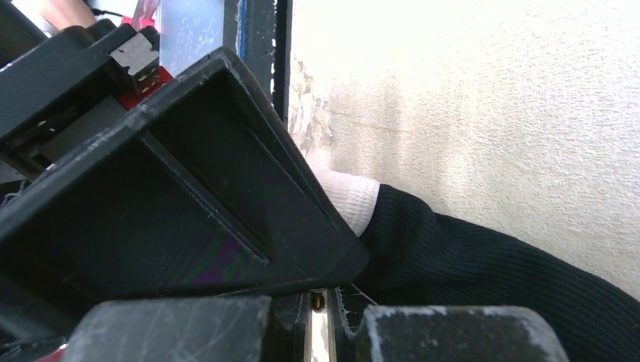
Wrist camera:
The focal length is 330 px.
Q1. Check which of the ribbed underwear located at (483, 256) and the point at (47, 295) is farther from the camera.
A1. the ribbed underwear located at (483, 256)

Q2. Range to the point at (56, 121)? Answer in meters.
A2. 0.087 m

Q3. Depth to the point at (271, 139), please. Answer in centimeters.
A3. 8.1 cm

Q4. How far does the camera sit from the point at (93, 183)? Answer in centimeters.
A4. 7.0 cm

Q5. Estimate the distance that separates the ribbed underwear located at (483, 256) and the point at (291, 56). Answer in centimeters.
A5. 19.5 cm

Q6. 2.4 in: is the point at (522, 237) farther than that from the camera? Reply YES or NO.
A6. YES

